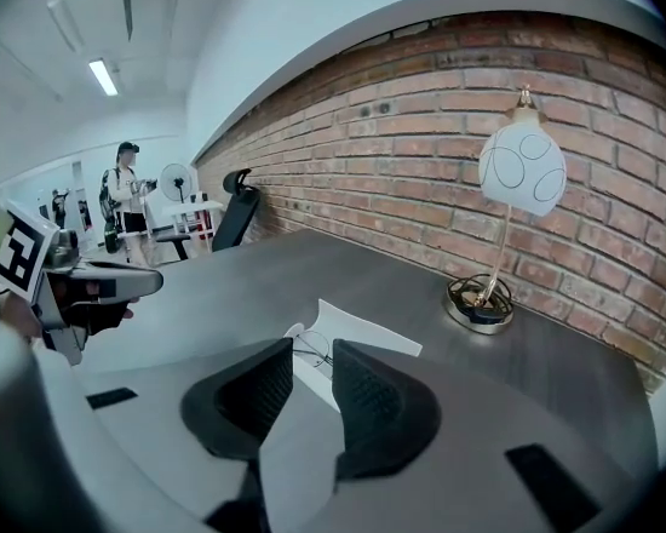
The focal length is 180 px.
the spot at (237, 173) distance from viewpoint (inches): 32.6
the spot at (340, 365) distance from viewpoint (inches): 3.9
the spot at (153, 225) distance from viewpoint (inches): 108.6
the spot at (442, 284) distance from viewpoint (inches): 16.9
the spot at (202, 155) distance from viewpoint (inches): 87.9
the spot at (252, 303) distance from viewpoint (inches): 13.0
